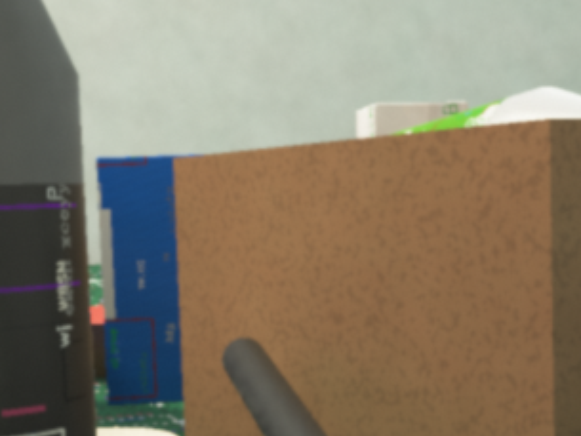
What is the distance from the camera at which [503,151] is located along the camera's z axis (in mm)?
472

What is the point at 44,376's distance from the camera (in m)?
0.359

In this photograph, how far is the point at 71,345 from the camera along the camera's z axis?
369 millimetres

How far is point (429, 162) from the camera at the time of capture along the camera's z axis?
509mm
